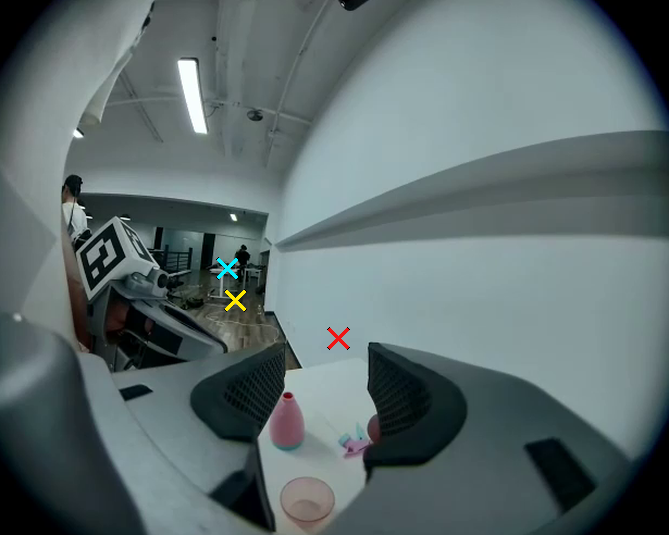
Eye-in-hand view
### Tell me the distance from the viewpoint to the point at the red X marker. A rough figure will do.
1.1 m

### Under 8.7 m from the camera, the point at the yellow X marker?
yes

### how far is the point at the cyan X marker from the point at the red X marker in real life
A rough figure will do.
4.4 m

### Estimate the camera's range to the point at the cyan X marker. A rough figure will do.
4.2 m

